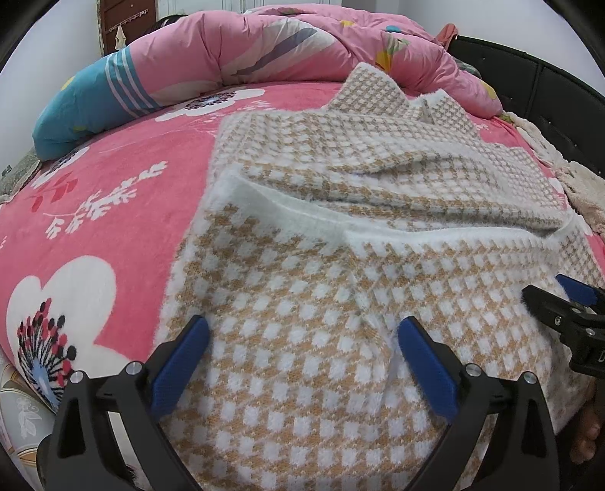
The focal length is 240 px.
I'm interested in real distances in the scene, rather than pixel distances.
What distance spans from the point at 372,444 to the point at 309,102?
0.471 meters

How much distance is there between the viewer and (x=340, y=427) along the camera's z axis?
77mm

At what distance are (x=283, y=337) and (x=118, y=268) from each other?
129mm

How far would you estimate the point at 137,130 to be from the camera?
1.198 feet

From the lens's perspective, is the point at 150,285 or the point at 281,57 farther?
the point at 281,57

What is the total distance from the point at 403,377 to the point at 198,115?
1.606ft

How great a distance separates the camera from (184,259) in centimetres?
11.0

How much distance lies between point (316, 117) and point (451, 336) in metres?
0.201

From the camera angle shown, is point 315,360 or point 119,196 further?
point 119,196

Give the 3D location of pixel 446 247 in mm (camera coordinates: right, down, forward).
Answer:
(82, 1, 117)

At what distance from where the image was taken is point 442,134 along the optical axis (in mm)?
204

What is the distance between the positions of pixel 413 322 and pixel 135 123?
651mm

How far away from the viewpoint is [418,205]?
13.5 cm

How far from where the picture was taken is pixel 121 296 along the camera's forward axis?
0.384ft

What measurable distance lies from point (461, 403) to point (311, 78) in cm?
71.3

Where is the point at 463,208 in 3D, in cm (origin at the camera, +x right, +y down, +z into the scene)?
(11.0, -2.7, 13.3)

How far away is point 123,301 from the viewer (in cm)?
11.5

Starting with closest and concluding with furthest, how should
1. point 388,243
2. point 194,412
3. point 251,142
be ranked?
point 194,412 < point 388,243 < point 251,142

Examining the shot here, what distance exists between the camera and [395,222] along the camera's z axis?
0.135 meters

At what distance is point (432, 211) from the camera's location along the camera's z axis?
13.5 centimetres

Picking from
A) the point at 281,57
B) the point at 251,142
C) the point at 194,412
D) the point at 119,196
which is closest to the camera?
the point at 194,412

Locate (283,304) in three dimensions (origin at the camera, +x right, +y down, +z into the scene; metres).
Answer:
(-0.009, 0.028, 0.110)

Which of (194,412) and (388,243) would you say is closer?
(194,412)
